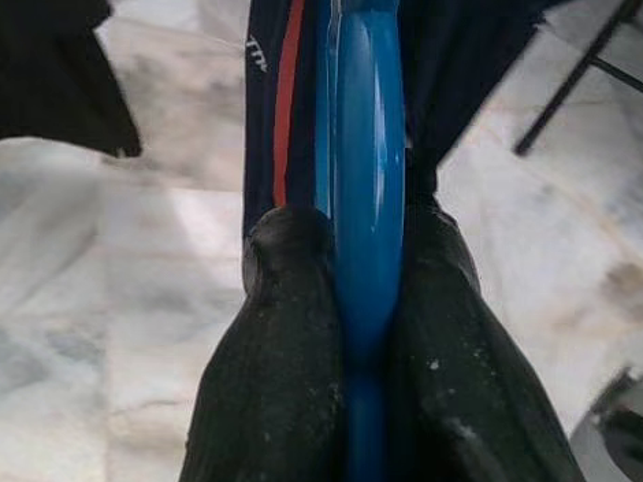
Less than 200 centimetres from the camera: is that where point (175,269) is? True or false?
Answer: True.
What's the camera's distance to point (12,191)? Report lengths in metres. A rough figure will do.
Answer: 0.88
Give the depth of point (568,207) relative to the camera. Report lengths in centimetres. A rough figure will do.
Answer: 97
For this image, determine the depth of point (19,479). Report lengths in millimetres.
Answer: 748
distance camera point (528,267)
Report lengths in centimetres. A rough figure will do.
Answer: 94
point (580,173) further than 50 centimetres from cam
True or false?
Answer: True.
